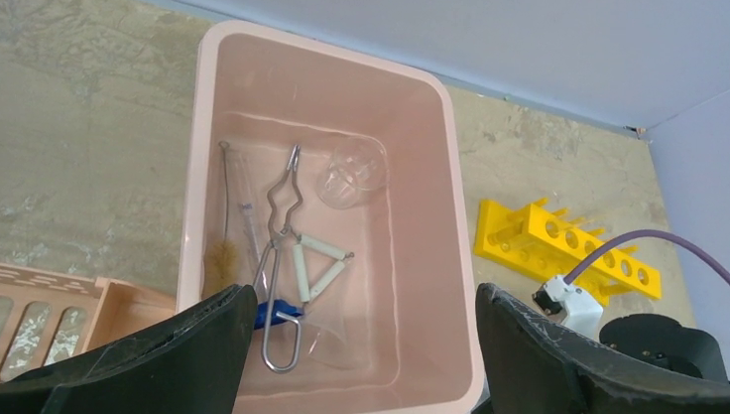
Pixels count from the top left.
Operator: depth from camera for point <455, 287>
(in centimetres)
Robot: 33.7 cm.
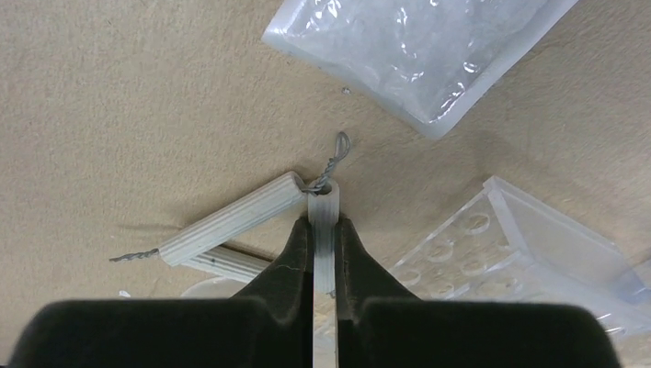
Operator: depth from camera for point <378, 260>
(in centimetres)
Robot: 16.6 cm.
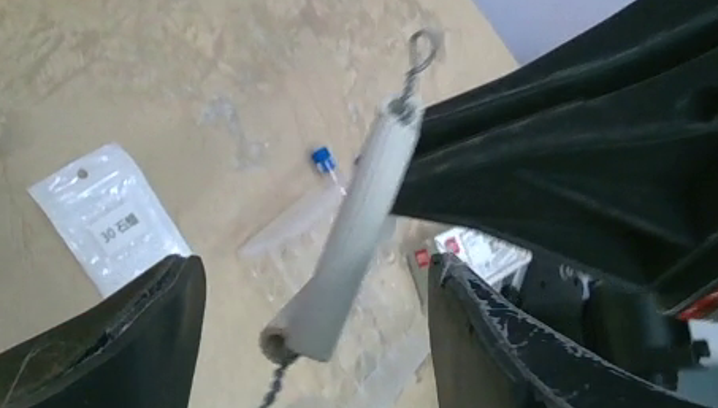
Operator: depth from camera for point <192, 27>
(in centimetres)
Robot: 45.1 cm.
